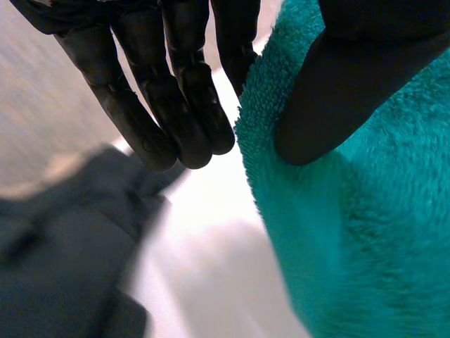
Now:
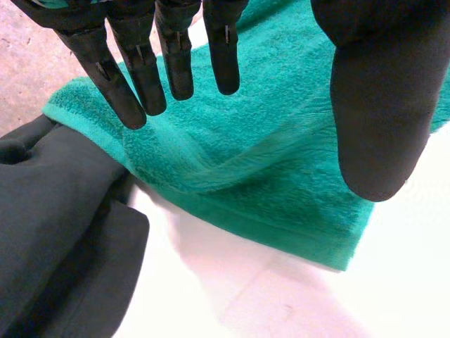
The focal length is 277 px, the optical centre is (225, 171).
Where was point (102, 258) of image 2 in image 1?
out of view
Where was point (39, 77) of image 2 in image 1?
[51, 125]
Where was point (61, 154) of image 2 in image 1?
[73, 253]
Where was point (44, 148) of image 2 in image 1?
[57, 241]
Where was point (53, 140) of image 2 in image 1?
[66, 231]
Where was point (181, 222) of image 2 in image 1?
[181, 323]
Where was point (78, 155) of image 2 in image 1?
[89, 252]
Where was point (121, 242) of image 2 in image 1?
out of view
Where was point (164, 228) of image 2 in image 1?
[164, 326]
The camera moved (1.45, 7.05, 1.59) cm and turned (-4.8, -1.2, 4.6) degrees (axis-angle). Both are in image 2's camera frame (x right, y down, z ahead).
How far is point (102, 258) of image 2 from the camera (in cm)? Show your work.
Same point in image 1: out of view, so can't triangulate
Depth by eye: about 20.6 cm
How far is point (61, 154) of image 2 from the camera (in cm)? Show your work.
Same point in image 1: (73, 253)
Lens distortion: small
Without the rotation = (73, 253) rotated by (4.8, 1.2, -4.6) degrees = (90, 239)
Parallax in y = 239 - 154 = 85 px
Pixels from centre = 239 - 171 = 68 px
Depth = (focal length * move down - pixels from centre * move ahead) / parallax = (277 * 7.05 - 68 * 1.59) / 85 = (1952.85 - 108.12) / 85 = 1844.73 / 85 = 21.7 cm
